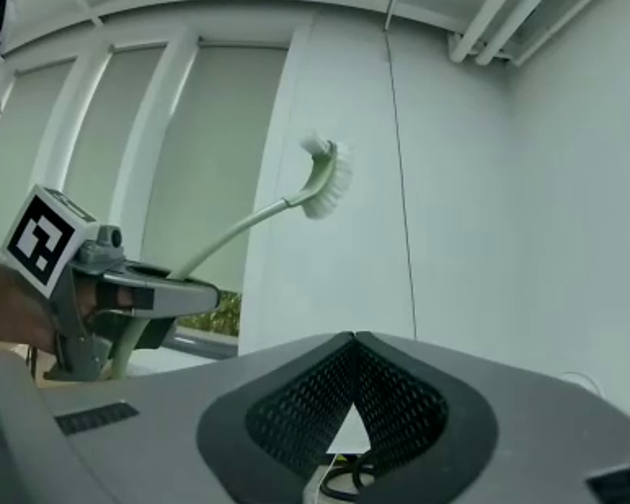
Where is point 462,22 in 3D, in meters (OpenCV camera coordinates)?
(0.816, -1.332, 0.880)

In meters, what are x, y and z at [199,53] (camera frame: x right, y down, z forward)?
(-0.838, -1.269, 1.295)

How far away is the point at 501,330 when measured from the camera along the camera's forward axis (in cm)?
112.3

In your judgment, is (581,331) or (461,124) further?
(461,124)

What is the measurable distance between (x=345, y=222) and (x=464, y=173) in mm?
714

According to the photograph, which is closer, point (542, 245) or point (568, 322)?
point (568, 322)

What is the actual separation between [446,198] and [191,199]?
137.1 cm

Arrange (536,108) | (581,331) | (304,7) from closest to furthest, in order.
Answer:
(581,331) < (536,108) < (304,7)

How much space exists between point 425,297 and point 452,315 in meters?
0.19

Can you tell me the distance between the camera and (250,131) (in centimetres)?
127.8

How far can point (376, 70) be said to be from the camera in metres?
1.12

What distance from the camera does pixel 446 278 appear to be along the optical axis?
3.729 feet

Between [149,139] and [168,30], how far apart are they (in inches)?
30.20

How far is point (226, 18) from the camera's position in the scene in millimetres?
1109

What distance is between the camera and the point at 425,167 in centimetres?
112.8

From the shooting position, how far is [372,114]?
1.13 metres

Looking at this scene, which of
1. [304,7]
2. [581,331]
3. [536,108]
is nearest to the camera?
[581,331]

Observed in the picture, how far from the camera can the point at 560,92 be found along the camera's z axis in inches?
27.66

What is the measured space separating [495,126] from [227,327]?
6.196ft

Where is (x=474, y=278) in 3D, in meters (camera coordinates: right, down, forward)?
(0.819, 0.164, 1.132)

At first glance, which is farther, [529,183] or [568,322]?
[529,183]

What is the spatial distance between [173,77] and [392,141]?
136.8 cm

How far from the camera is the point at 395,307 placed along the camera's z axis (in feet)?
3.74
